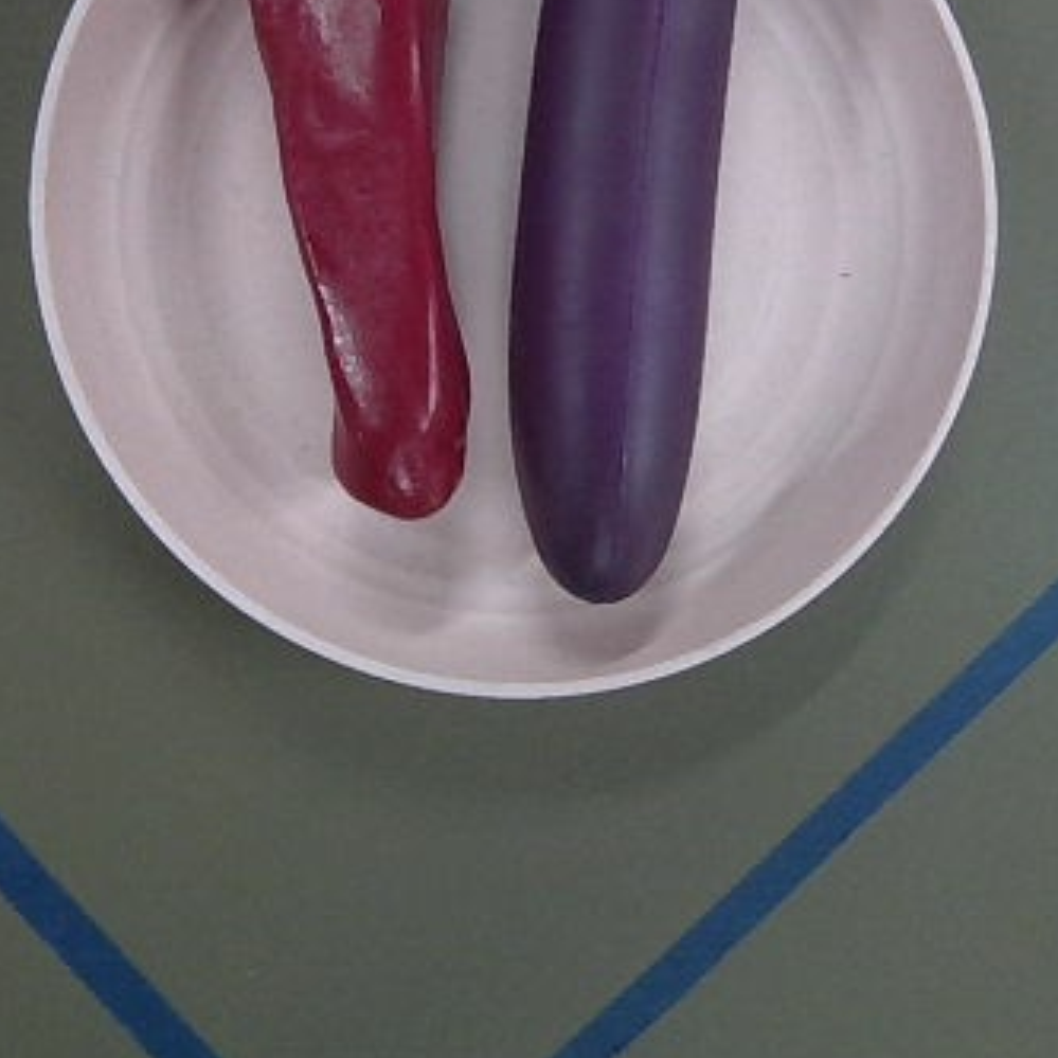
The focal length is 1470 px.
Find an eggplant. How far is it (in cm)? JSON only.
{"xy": [630, 68], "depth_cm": 28.6}
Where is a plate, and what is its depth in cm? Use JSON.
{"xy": [856, 169], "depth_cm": 33.0}
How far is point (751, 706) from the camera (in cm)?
33.1
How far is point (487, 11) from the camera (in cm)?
32.0
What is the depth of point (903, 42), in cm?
32.4
